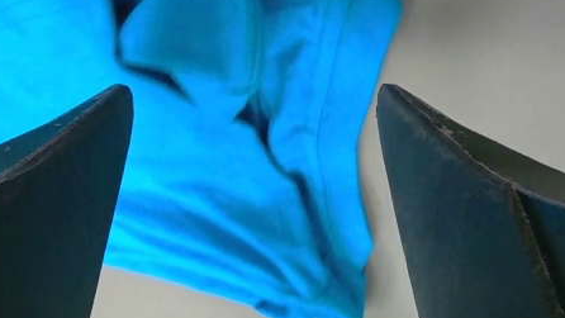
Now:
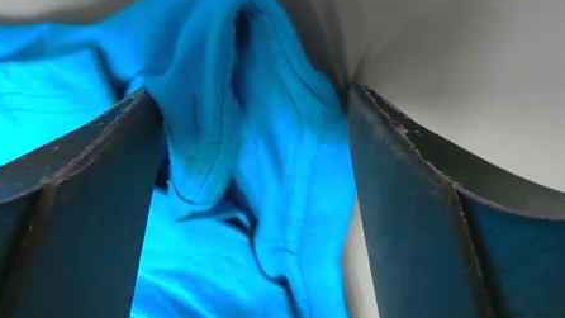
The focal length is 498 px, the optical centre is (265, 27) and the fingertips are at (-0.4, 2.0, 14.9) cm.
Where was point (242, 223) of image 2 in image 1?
[254, 115]
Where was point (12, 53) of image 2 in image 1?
out of view
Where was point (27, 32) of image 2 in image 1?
out of view
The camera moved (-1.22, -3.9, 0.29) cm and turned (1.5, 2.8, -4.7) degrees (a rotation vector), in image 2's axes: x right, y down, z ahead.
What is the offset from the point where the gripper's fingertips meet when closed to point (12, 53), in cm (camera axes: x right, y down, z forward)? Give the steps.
Match in image 1: out of view, so can't triangulate
Depth ≈ 18.6 cm
Right of the camera ≈ -9.6 cm
Down from the camera ≈ 1.0 cm
Offset = (right, down, depth) − fingertips = (-9.6, 1.0, 18.6) − (-0.4, 2.0, 14.9) = (-9.2, -1.0, 3.7) cm
Would closing now pinch that exact spot? no
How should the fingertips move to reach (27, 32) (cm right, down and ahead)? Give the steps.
Match in image 1: out of view, so can't triangulate
Depth ≈ 18.0 cm
Right of the camera = (x − centre x) × depth ÷ focal length = (27 − 265) × 18.0 ÷ 498 = -8.6 cm
Down from the camera = (y − centre y) × depth ÷ focal length = (32 − 27) × 18.0 ÷ 498 = 0.2 cm
Offset = (right, down, depth) − fingertips = (-8.6, 0.2, 18.0) − (-0.4, 2.0, 14.9) = (-8.2, -1.8, 3.1) cm
Would closing now pinch that exact spot? no
